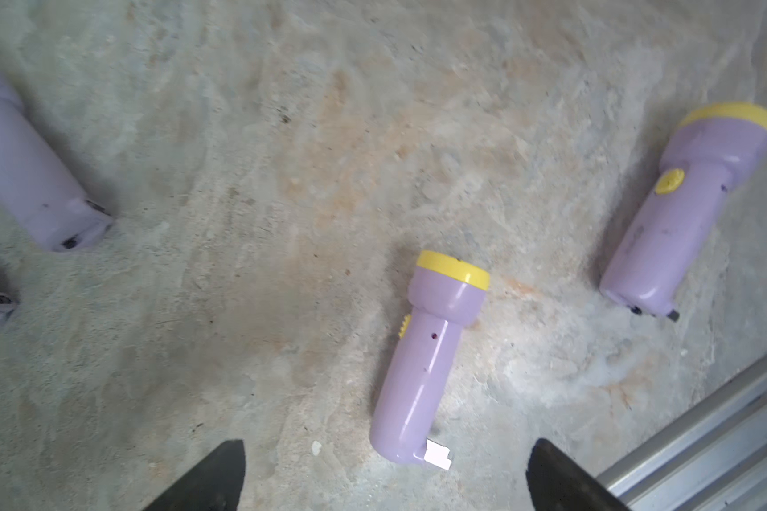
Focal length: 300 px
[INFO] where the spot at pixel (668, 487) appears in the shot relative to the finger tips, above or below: below
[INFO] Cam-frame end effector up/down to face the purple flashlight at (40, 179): up
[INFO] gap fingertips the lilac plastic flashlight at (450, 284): 0.095 m
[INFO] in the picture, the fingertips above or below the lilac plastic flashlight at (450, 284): below
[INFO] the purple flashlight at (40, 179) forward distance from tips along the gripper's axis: 0.117 m
